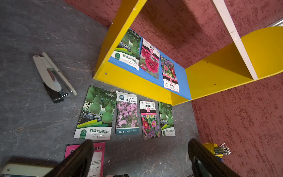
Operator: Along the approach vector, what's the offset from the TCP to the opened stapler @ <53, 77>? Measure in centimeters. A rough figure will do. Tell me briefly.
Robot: Along the tool axis, the opened stapler @ <53, 77> sits beyond the tool tip by 22 centimeters.
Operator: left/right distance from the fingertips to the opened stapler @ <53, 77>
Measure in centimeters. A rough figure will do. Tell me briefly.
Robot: To be in line with the opened stapler @ <53, 77>, the fingertips should slide 26 centimeters left.
